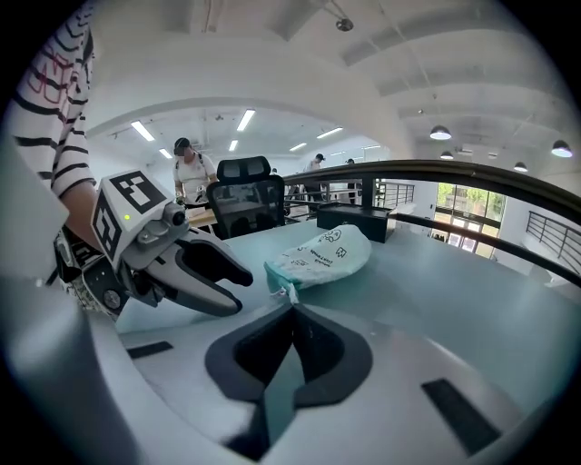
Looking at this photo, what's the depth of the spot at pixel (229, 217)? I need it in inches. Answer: The camera is 33.0 inches from the spot at pixel (229, 217).
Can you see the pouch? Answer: yes
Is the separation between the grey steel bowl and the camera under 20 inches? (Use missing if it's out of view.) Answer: missing
